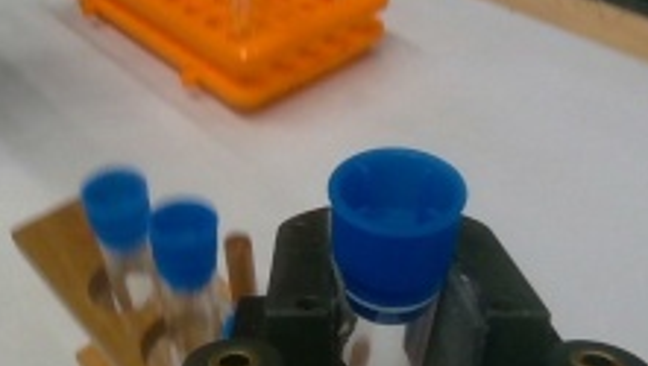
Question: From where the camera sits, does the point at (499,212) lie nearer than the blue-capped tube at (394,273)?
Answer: No.

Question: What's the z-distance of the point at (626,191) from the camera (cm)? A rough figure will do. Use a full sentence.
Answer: The point at (626,191) is at a depth of 33 cm.

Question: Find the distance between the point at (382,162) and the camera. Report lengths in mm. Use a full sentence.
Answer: The point at (382,162) appears at a camera distance of 79 mm.

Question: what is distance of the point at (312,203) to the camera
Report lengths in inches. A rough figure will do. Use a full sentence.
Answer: From the viewpoint of this photo, the point at (312,203) is 13 in away.

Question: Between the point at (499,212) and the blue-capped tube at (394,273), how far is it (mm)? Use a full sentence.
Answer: A straight line from the blue-capped tube at (394,273) to the point at (499,212) would be 261 mm long.

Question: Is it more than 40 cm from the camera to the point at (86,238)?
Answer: No.

